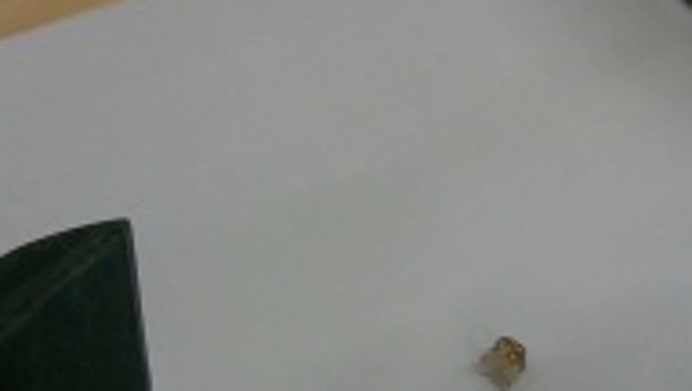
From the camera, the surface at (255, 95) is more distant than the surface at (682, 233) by 0.073 metres.
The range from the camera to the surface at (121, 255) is 0.086 metres.
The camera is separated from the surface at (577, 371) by 0.212 metres.
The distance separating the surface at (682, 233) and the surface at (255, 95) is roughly 0.165 metres.
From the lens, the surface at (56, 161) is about 0.302 metres away.
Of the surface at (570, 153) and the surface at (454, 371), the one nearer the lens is the surface at (454, 371).
